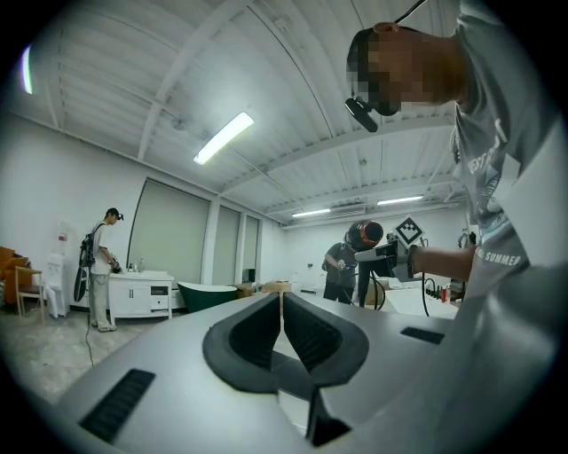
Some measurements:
depth separation the spot at column 230, row 133 to the spot at column 246, row 240 ... 284 cm
which farther the spot at column 398, row 293 or the spot at column 291, row 279 ... The spot at column 291, row 279
closer to camera (the spot at column 263, row 198 vs the spot at column 390, row 200) ... The spot at column 390, row 200
the spot at column 270, row 192 z distance from camera ... 344 cm
point-to-point distance the spot at column 291, row 279–the spot at column 270, row 192 ... 313 cm
Euclidean the spot at column 390, row 200–the spot at column 263, row 198 ... 332 cm
